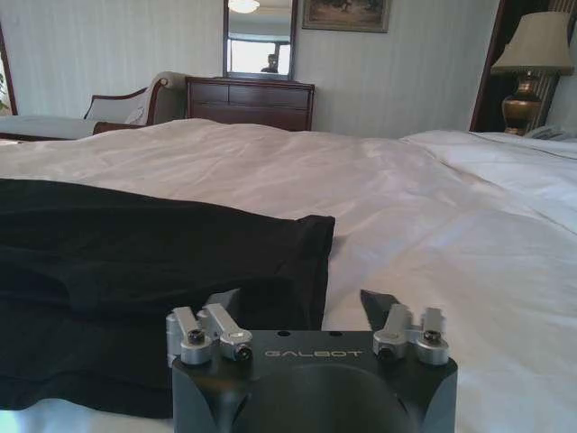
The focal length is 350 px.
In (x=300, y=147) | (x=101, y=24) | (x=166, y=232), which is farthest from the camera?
(x=101, y=24)

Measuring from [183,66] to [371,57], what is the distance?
6.215 ft

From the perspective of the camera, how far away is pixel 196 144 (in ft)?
3.431

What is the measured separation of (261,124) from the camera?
10.584 ft

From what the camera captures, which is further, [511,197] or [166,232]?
[511,197]

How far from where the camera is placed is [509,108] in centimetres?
224.6

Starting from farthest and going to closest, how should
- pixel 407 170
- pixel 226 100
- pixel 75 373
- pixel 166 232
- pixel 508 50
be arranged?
1. pixel 226 100
2. pixel 508 50
3. pixel 407 170
4. pixel 166 232
5. pixel 75 373

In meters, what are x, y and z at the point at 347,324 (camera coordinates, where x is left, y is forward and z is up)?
(-0.056, 0.313, -0.093)

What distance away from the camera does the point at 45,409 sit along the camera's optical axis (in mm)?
217

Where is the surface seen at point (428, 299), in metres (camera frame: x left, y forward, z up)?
(-0.146, 0.358, -0.081)

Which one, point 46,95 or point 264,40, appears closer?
point 264,40

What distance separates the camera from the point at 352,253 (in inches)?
17.24

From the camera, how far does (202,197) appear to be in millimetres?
578

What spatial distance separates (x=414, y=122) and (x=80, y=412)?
3.804 metres

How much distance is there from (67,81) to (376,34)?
3254 millimetres

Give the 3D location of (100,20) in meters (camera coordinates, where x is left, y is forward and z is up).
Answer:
(1.862, 3.537, 2.014)

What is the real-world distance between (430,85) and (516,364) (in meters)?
3.698

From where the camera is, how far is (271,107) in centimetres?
317.6

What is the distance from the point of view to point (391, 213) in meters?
0.582

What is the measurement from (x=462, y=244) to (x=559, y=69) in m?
2.277

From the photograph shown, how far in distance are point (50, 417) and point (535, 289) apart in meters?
0.443

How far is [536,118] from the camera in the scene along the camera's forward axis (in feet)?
7.381
